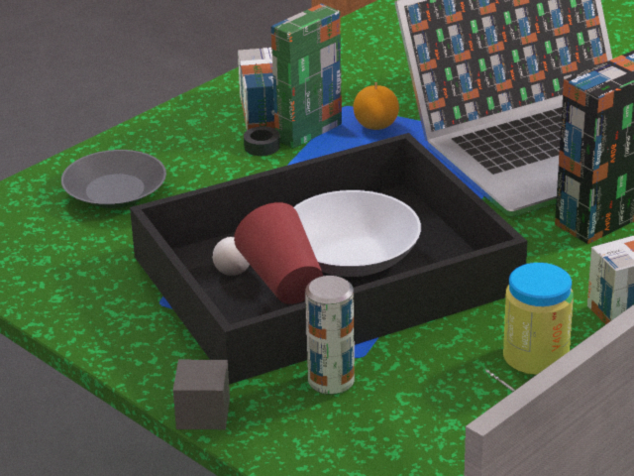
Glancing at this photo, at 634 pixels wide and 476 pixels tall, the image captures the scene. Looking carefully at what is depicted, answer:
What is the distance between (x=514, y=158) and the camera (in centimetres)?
241.8

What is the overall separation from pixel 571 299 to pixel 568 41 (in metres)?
0.662

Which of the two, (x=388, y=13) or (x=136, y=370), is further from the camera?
(x=388, y=13)

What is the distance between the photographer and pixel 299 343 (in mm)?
2047

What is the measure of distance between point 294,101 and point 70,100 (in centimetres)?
162.3

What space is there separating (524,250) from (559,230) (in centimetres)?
16.5

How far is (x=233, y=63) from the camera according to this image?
410.4cm

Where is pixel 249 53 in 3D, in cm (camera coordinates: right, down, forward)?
(-9.9, -26.9, 256.2)

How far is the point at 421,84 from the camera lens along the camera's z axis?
96.78 inches

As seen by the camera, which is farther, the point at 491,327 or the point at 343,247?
the point at 343,247

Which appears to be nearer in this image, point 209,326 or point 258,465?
point 258,465

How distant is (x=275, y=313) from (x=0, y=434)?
43.81 inches

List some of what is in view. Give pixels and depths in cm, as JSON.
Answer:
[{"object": "jar", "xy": [537, 316], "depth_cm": 198.0}]

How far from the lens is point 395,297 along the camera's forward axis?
6.824 ft

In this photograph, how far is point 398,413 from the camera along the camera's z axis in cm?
198.0

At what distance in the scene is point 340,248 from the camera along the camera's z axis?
2250mm

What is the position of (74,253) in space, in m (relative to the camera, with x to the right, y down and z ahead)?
(-0.312, 0.020, 2.268)

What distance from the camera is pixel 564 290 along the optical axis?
6.491 ft
